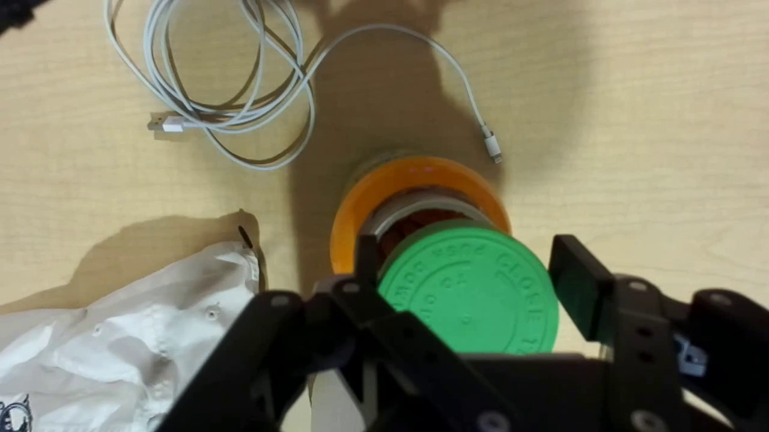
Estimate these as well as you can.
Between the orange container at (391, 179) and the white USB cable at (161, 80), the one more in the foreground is the orange container.
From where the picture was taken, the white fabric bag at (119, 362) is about 276 mm away.
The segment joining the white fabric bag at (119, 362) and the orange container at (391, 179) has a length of 208 mm.
